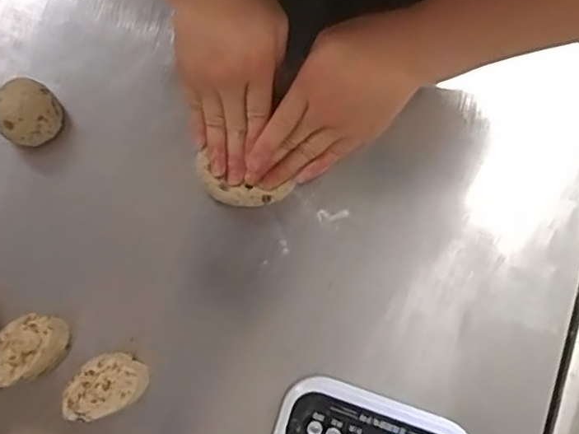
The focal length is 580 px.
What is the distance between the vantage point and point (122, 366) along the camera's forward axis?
0.41 metres

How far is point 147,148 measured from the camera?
0.51 metres

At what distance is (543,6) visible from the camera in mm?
365

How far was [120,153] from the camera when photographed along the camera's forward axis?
0.49 meters

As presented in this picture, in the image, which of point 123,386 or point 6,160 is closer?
point 123,386

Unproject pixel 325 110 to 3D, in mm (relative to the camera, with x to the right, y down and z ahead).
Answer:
(26, -79, 434)

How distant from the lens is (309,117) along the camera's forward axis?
0.44 metres

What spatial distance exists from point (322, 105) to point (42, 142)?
230 mm

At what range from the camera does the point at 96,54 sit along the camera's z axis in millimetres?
485

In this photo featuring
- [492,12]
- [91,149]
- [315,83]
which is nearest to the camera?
[492,12]

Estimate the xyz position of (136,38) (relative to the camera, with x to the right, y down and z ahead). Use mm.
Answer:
(-133, -155, 489)

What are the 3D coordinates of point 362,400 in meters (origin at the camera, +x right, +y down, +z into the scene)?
(0.054, 0.138, 0.450)

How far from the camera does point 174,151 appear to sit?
52.0cm

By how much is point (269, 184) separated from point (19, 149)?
20.8 centimetres

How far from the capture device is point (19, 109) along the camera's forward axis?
1.389 feet

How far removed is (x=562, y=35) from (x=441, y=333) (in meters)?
0.35

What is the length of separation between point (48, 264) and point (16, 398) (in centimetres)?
11.1

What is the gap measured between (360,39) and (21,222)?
30.9 centimetres

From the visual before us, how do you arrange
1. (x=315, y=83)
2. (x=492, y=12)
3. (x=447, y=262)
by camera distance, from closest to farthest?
(x=492, y=12)
(x=315, y=83)
(x=447, y=262)

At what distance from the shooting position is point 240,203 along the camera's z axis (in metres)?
0.46

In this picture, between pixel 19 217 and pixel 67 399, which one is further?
pixel 19 217

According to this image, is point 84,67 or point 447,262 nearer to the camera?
point 84,67

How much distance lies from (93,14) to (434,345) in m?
0.47
